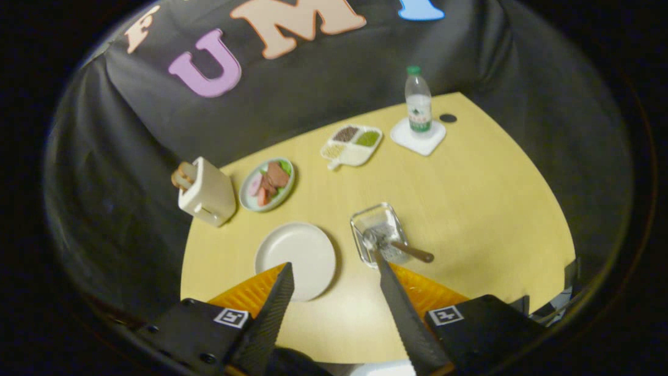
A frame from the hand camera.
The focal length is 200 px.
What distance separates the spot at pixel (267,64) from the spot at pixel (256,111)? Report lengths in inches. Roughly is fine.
~9 in.
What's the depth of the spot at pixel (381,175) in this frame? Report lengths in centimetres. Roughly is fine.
~50 cm.
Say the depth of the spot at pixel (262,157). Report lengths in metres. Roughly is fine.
~0.78 m.
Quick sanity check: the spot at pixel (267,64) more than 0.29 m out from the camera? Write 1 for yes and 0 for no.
1
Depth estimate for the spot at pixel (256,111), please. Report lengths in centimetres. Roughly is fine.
~70 cm.
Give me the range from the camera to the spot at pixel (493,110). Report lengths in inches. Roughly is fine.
~26 in.
